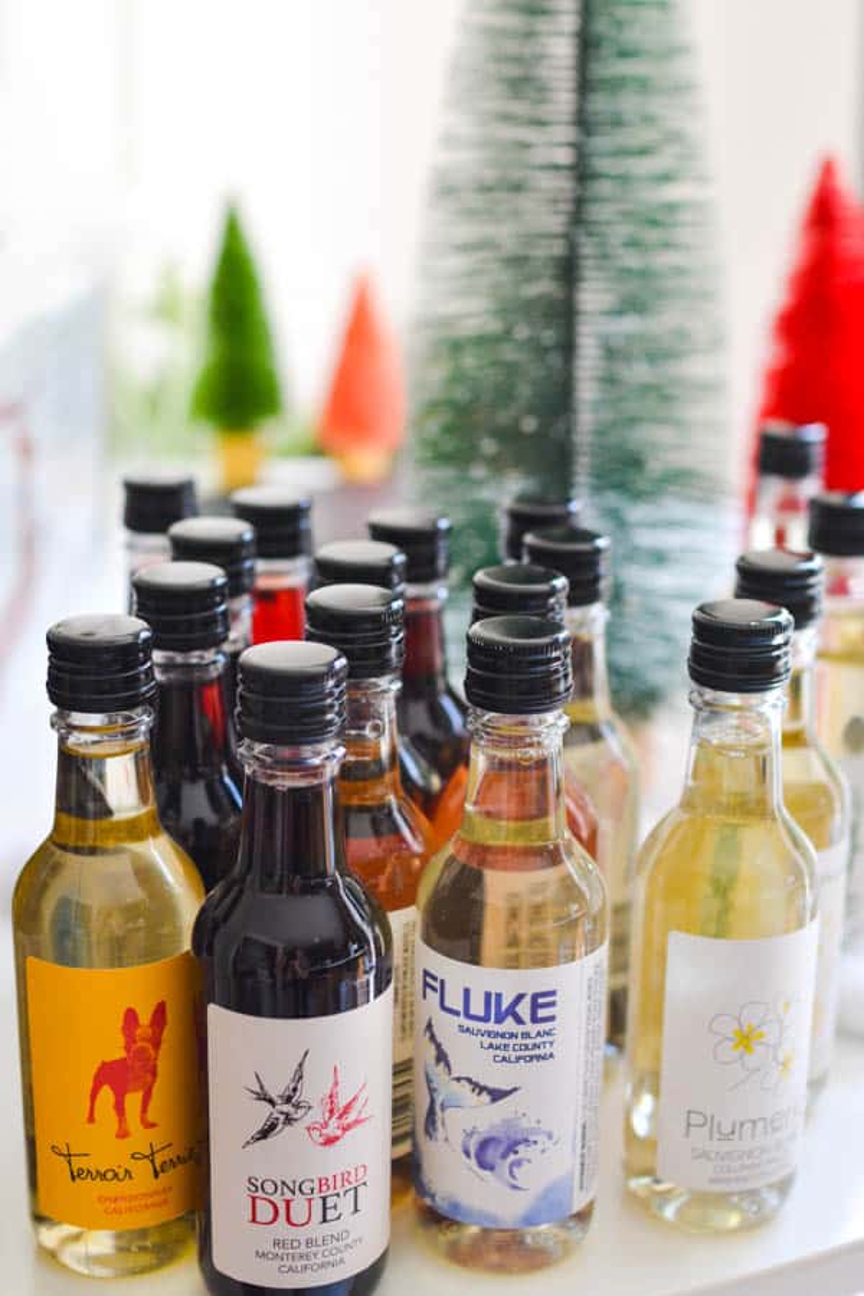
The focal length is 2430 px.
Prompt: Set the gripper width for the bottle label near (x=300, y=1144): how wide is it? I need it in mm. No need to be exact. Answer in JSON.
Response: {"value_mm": 45}

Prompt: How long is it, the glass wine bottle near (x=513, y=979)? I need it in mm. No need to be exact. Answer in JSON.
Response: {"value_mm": 169}

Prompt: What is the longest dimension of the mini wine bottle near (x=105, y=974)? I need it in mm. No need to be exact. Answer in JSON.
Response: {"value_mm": 168}

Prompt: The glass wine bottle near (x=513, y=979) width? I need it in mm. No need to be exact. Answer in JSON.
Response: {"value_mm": 48}

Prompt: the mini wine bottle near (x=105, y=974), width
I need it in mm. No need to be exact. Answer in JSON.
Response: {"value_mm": 44}

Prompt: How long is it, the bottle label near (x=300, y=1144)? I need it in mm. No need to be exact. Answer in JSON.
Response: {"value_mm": 68}

